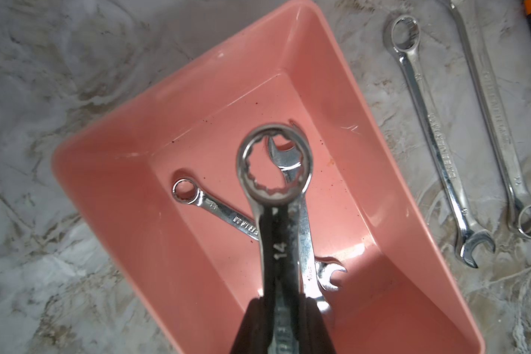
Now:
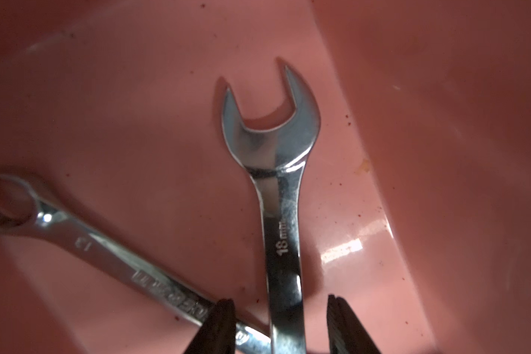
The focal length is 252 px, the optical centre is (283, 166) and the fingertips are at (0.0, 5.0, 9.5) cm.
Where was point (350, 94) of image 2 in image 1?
[321, 131]
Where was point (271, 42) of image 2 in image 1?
[286, 113]
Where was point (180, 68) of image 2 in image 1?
[249, 128]
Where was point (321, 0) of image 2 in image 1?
[304, 97]
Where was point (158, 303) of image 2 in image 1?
[243, 234]
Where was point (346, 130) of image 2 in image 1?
[321, 146]
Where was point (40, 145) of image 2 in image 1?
[193, 166]
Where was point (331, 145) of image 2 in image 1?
[315, 153]
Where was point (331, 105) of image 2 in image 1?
[313, 136]
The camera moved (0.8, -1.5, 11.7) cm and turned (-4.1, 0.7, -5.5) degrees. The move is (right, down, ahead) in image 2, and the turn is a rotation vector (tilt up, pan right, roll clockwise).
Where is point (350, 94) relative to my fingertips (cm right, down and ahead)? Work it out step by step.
In image 1: (321, 131)
Lens distortion: small
Without the rotation = (321, 131) rotated by (4.1, -0.7, 5.5) degrees = (322, 116)
Parallax in x = 322 − 350 = -28 px
Pixels from centre = 322 − 283 = 39 px
Depth = (focal length × move right − pixels from centre × move ahead) ÷ parallax = (252 × 0.8 − 39 × 11.7) ÷ (-28) = (201.6 − 456.3) ÷ (-28) = -254.7 ÷ (-28) = 9.1 cm
Right of the camera ≈ 2.4 cm
Down from the camera ≈ -2.4 cm
Offset = (right, down, depth) − fingertips = (2.4, -2.4, 9.1) − (0.0, 5.0, 9.5) = (2.4, -7.4, -0.4) cm
Would closing now pinch that exact spot? no
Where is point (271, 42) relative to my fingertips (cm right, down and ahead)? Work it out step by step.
In image 1: (286, 113)
Lens distortion: small
Without the rotation = (286, 113) rotated by (4.1, -0.7, 5.5) degrees = (289, 94)
Parallax in y = 94 − 42 = 52 px
Pixels from centre = 94 − 166 = -72 px
Depth = (focal length × move down − pixels from centre × move ahead) ÷ parallax = (252 × (-1.5) − (-72) × 11.7) ÷ 52 = (-378 − (-842.4)) ÷ 52 = 464.4 ÷ 52 = 8.9 cm
Right of the camera ≈ -0.4 cm
Down from the camera ≈ -4.1 cm
Offset = (right, down, depth) − fingertips = (-0.4, -4.1, 8.9) − (0.0, 5.0, 9.5) = (-0.4, -9.1, -0.6) cm
Would closing now pinch that exact spot? no
